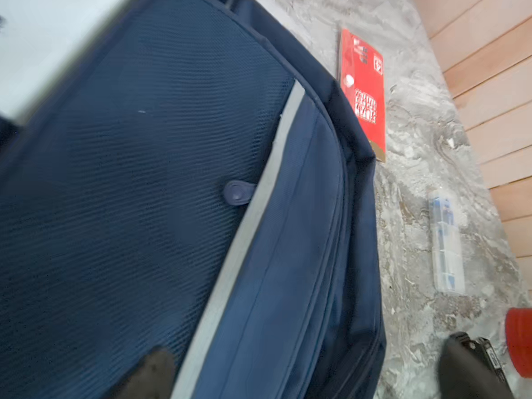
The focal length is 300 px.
To bring the fingertips to the red packet at x=360, y=58, the gripper must move 3.3 in right, 1.9 in up and 14.5 in forward.
To bring the fingertips to the bag at x=126, y=178, the gripper must move 3.5 in left, 0.8 in up and 3.1 in forward.
